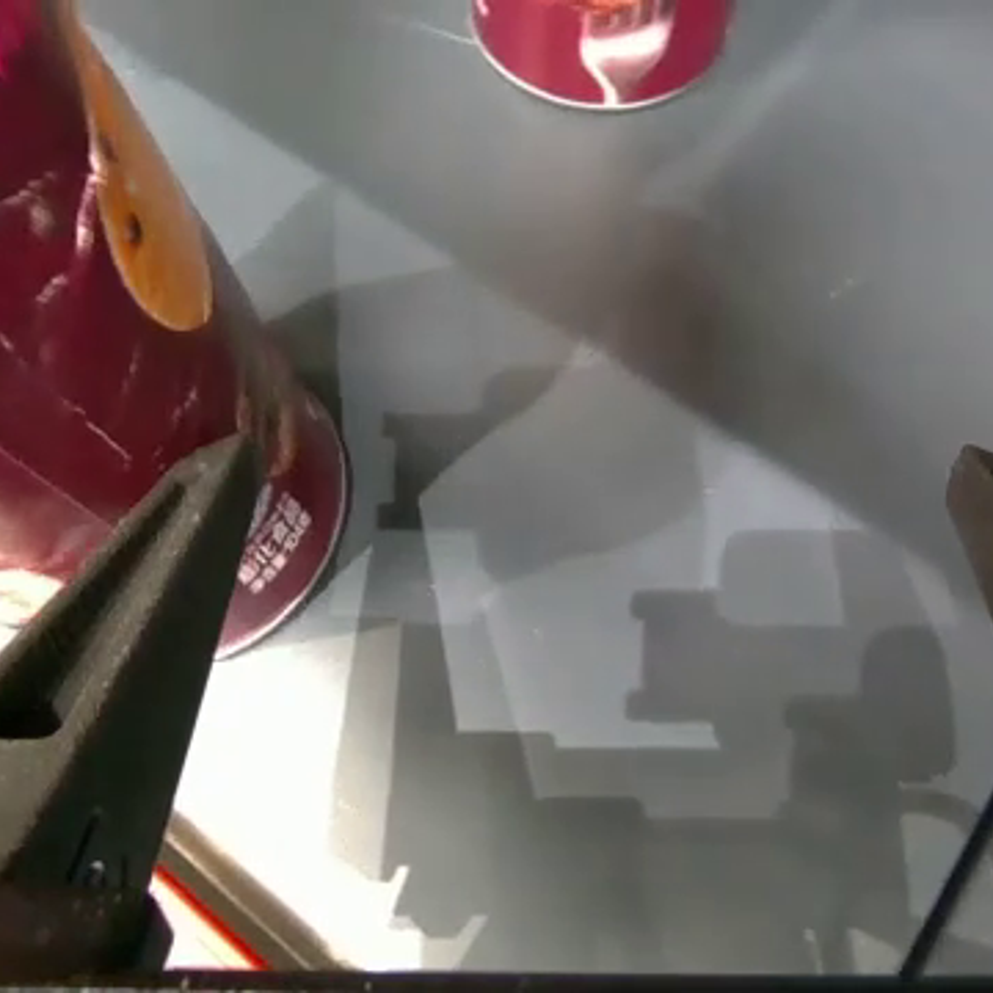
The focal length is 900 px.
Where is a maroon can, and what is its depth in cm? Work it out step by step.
Location: (599, 53)
Edges: (489, 55), (718, 55)
Size in pixels = 718 - 489 = 229 px
Real size ≈ 5.9 cm
Distance = focal length · real size / size in pixels = 900 · 5.9 / 229 = 23.2 cm
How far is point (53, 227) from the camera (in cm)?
9.3
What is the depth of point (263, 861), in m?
0.168
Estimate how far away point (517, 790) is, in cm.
17.3
